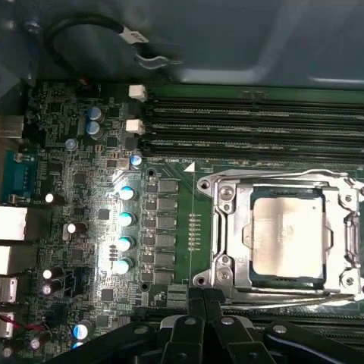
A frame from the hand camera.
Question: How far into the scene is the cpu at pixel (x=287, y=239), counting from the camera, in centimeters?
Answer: 16.8 cm

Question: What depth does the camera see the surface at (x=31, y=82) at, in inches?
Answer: 6.0 in

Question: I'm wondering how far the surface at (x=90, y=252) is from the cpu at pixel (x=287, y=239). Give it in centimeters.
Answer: 11.4 cm

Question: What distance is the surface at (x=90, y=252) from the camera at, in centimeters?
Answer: 17.8 cm

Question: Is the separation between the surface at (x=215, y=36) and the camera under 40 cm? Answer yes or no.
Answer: Yes

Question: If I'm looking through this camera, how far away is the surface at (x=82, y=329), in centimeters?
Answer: 16.4 cm

